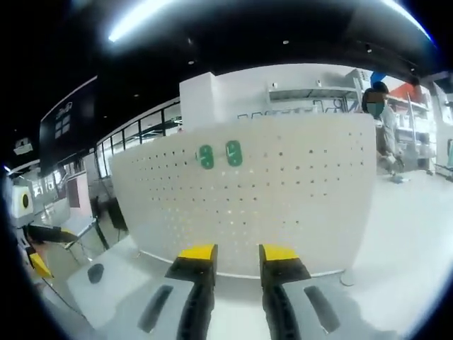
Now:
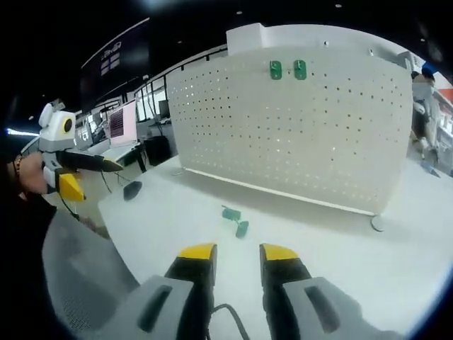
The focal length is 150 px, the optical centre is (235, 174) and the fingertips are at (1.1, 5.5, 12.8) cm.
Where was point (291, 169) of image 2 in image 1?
[250, 240]
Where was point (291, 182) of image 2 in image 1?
[252, 254]
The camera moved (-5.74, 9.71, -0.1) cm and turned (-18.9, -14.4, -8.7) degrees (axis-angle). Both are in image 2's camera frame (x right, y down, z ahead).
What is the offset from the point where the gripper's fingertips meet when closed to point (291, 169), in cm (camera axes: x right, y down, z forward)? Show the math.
Same point in image 1: (250, 240)
Lens distortion: too large to triangulate
Estimated depth ≈ 34.5 cm
Right of the camera ≈ 13.4 cm
Down from the camera ≈ -1.1 cm
From the fingertips = (right, down, depth) - fingertips = (13.4, -1.1, 34.5) - (1.1, 5.5, 12.8) = (12.3, -6.6, 21.7) cm
Between the fingers? no
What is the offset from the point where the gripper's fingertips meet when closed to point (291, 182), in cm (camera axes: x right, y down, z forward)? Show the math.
Same point in image 1: (252, 254)
Lens distortion: too large to triangulate
Estimated depth ≈ 36.0 cm
Right of the camera ≈ 14.0 cm
Down from the camera ≈ 2.1 cm
From the fingertips = (right, down, depth) - fingertips = (14.0, 2.1, 36.0) - (1.1, 5.5, 12.8) = (12.9, -3.4, 23.2) cm
Between the fingers? no
